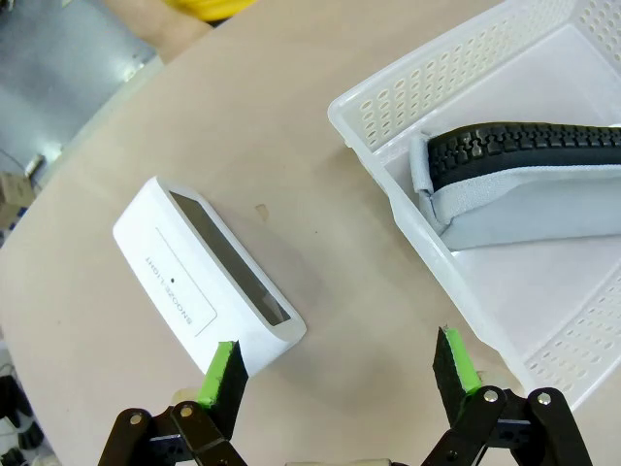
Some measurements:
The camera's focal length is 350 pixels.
Q: Who's farther from the camera here, the white rectangular box located at 204,290 or the spot at 279,305?
A: That would be the spot at 279,305.
Q: Is the spot at 251,329 less than 13 inches away from where the picture was taken? True or false?
A: true
Q: How far is the spot at 366,265 from where the picture was taken in inches?
A: About 9.5 inches.
